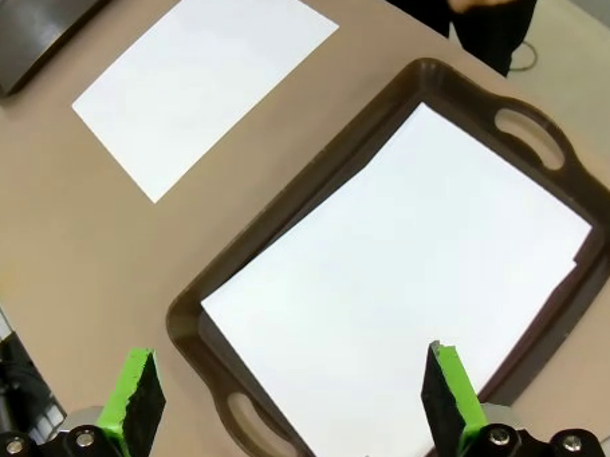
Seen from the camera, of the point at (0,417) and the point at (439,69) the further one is the point at (0,417).
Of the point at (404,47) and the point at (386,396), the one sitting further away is the point at (404,47).
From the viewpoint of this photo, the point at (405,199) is nineteen inches away.
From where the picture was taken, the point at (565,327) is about sixteen inches away.
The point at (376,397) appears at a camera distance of seventeen inches.
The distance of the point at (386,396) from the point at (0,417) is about twenty-two inches.
